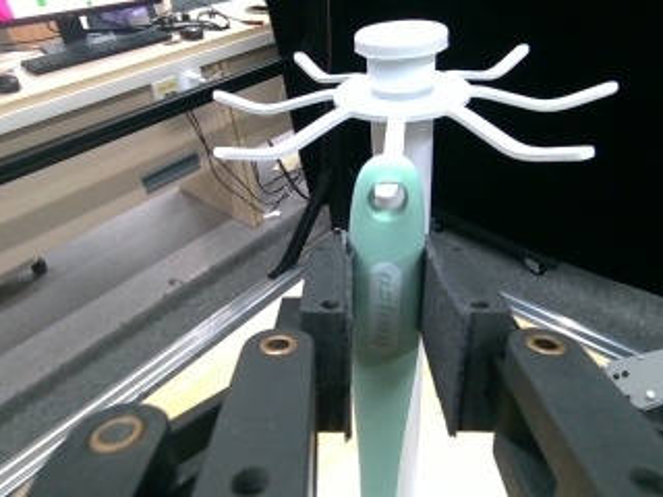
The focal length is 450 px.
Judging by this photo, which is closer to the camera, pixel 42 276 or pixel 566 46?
pixel 566 46

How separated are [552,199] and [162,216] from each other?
1.610 meters

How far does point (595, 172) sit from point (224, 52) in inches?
46.89

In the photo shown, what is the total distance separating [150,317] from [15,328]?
47.2 centimetres

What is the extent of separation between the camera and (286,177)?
211.8 cm

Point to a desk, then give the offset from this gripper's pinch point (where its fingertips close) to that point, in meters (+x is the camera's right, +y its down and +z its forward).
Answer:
(56, 94), offset (-0.742, -0.419, 1.089)

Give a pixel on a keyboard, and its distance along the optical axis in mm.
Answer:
[96, 46], 1454 mm

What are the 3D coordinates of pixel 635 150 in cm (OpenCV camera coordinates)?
(76.1, -24.7, 110.4)

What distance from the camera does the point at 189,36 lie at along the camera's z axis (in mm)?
1488

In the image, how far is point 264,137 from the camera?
1821 mm

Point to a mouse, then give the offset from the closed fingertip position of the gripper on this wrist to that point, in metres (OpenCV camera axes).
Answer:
(1,85), offset (-0.868, -0.429, 1.060)

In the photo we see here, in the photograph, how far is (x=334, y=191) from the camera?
170.3cm

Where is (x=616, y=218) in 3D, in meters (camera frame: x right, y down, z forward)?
(0.799, -0.084, 1.238)

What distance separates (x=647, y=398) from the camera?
313 millimetres

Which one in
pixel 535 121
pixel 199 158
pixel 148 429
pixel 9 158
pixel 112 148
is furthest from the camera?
pixel 199 158

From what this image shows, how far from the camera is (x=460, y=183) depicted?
154.6cm

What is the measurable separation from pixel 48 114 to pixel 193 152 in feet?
1.597

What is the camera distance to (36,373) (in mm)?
1400

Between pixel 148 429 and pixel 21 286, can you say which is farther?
pixel 21 286

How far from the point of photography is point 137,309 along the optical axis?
5.212 feet
